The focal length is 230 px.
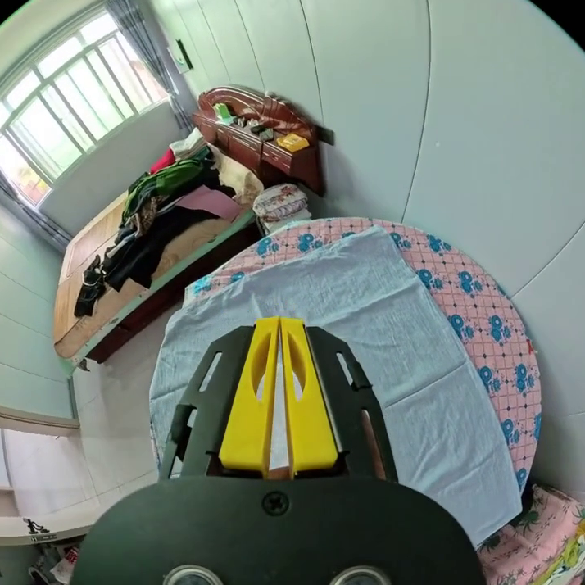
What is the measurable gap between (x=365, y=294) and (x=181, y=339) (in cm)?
70.3

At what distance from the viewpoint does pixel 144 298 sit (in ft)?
5.18

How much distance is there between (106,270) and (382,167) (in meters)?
2.02

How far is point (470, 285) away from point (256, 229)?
1504 mm

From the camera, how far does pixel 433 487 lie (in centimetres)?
43.1

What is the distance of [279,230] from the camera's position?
3.248 feet

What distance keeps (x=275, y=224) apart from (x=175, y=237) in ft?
2.42

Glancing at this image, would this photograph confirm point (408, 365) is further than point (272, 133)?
No

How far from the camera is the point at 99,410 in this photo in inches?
59.33

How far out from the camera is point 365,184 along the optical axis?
1161 mm

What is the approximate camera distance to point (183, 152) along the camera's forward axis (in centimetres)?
178.1

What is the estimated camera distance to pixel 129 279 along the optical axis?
147.6 cm

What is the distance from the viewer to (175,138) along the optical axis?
2382 mm

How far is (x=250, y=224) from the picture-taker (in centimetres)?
173.3

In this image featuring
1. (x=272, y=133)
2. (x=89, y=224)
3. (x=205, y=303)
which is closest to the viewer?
(x=205, y=303)

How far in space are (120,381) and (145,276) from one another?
103.1cm

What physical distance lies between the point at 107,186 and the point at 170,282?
208.8 cm

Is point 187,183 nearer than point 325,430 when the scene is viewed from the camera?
No

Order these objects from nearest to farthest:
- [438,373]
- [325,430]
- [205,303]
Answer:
[325,430]
[438,373]
[205,303]

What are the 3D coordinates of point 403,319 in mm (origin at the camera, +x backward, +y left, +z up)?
(-712, -371, -78)

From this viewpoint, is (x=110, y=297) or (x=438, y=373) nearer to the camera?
(x=438, y=373)

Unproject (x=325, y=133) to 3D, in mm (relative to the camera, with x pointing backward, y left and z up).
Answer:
(-1152, -193, 909)

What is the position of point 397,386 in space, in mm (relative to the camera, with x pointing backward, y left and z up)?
(-609, -322, -270)
